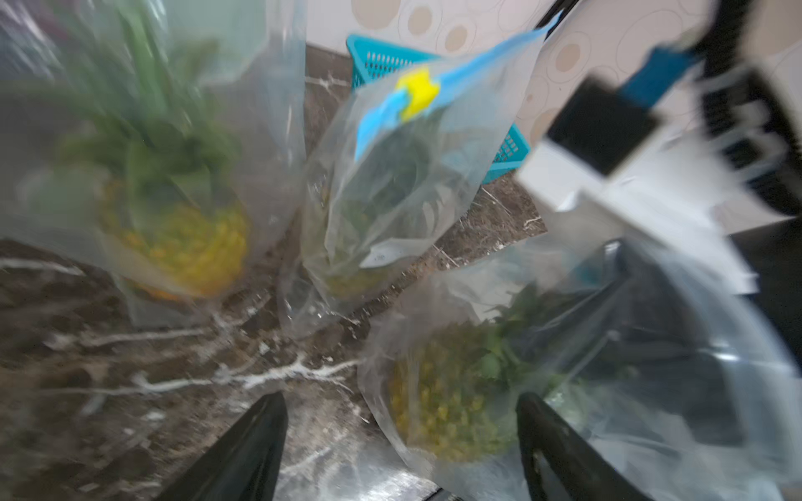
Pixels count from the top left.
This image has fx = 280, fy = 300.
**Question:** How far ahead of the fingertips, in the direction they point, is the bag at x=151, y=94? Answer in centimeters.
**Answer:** 9.8 centimeters

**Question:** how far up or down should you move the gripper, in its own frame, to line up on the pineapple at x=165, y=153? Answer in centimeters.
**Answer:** 6.3 centimeters up

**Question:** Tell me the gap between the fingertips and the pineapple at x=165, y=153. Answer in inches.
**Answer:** 6.7 inches

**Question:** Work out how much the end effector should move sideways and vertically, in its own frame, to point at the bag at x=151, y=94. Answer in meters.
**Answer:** 0.124 meters left; 0.090 meters up

